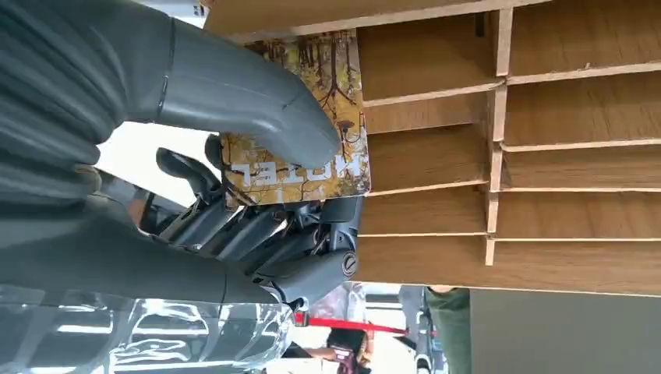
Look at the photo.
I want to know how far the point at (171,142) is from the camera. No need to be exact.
~0.4m
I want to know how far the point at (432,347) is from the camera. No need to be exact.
~2.1m
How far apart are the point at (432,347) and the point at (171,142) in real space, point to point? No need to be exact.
~2.1m
